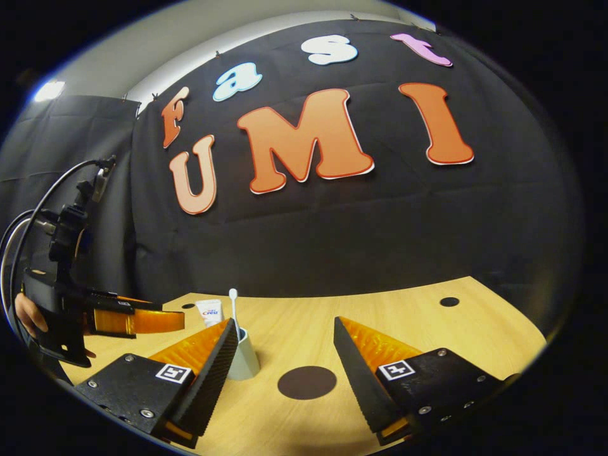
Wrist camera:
1. Give me the depth of the spot at <321, 176>. I need it in cm.
The spot at <321, 176> is at a depth of 54.9 centimetres.
2. Tell me if the spot at <315, 163> is nearer to the camera than 100 centimetres.
Yep
3. What depth does the camera see the spot at <180, 240> at in cm?
In this image, the depth of the spot at <180, 240> is roughly 80.4 centimetres.
4. I need to know which of the spot at <382, 251> and the spot at <379, 316> is farther from the camera.
In this photo, of the spot at <382, 251> and the spot at <379, 316>, the more distant one is the spot at <382, 251>.
5. please estimate depth for the spot at <434, 296>
I need it in cm.
The distance from the camera to the spot at <434, 296> is 43.2 centimetres.
6. How much distance separates the camera from the spot at <336, 192> in cm?
The estimated depth of the spot at <336, 192> from the camera is 54.6 centimetres.
